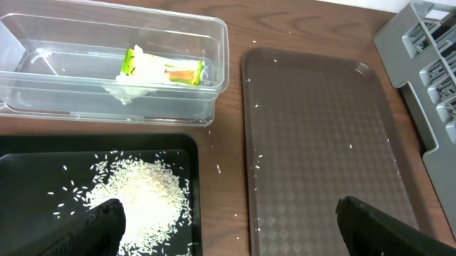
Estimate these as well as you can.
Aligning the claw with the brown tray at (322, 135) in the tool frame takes 16.7 cm right and 12.1 cm down.
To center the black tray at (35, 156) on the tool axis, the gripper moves 26.4 cm left and 10.0 cm down.
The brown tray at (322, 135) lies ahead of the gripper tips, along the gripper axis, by 29.6 cm.
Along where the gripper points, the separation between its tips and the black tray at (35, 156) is 19.3 cm.
